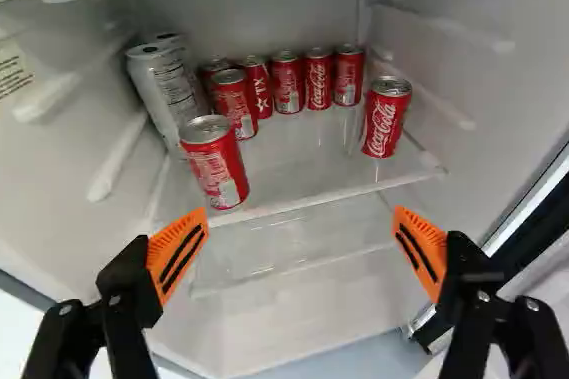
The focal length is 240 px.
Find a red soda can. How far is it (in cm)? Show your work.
Location: (232, 93)
Endpoints: (225, 70), (244, 139)
Size in the image = sqrt((244 - 225)^2 + (139 - 70)^2) = 72 px
Real size ≈ 11.1 cm
Depth = focal length * real size / size in the image = 240 * 11.1 / 72 = 37.0 cm
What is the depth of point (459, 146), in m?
0.29
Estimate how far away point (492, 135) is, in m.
0.25
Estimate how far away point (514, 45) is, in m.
0.21
